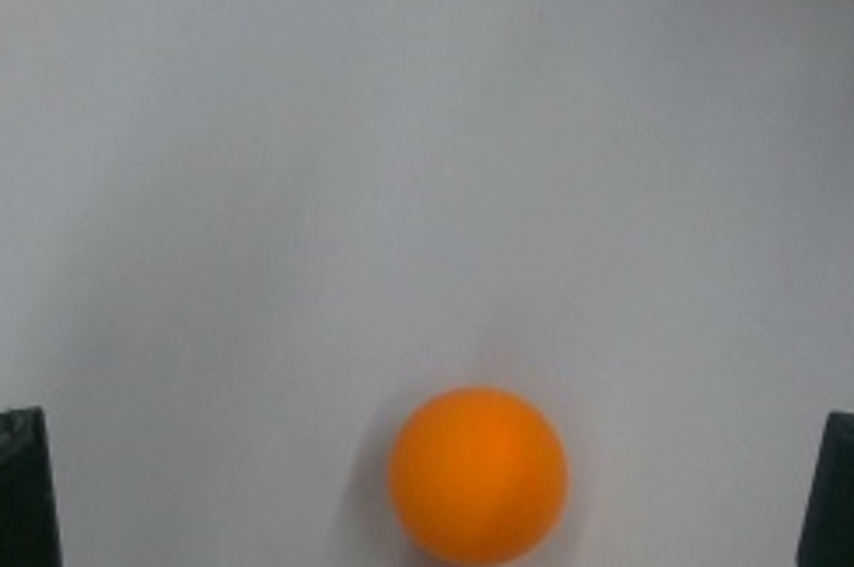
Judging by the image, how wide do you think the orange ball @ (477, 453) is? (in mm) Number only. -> 37
